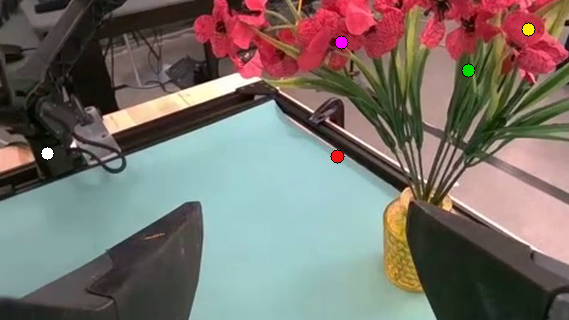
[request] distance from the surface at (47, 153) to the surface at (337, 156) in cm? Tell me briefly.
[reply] Straight line: 41.4 cm.
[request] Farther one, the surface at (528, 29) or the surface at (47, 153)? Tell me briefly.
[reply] The surface at (47, 153), by depth.
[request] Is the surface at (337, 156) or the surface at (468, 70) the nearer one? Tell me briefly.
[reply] The surface at (468, 70), I think.
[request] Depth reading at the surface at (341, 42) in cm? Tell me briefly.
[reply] Roughly 21.9 cm from the viewpoint.
